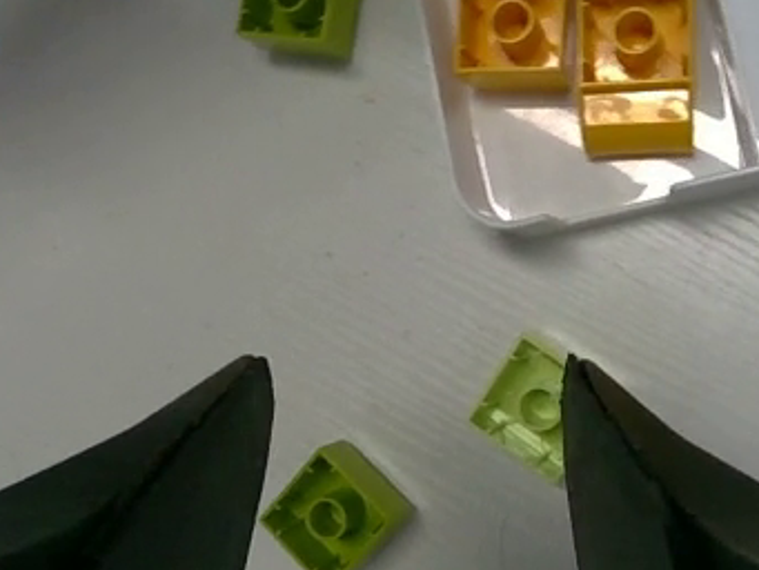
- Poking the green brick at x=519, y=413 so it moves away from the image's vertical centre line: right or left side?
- Left.
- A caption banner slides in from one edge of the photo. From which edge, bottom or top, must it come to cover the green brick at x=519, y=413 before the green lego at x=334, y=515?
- Top.
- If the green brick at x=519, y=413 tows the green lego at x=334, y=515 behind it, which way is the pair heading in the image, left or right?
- Right.
